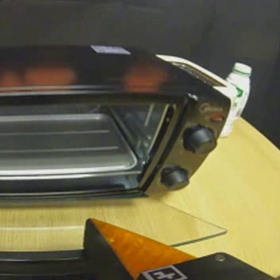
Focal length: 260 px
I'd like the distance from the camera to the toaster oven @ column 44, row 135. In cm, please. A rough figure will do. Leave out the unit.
35
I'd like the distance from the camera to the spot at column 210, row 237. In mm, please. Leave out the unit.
350
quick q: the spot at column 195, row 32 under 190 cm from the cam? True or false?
true
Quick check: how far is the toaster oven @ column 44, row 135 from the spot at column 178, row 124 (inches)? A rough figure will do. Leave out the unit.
8
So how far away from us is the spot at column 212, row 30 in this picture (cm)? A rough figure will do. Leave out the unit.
86
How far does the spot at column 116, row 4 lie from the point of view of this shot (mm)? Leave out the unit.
693
